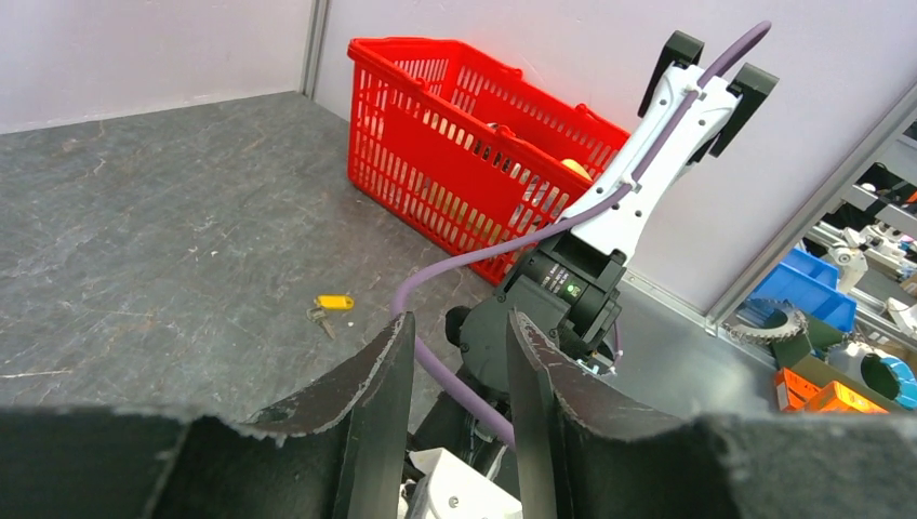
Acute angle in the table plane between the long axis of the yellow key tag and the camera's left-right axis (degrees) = 17
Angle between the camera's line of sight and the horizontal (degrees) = 35
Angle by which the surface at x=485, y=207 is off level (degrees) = 81
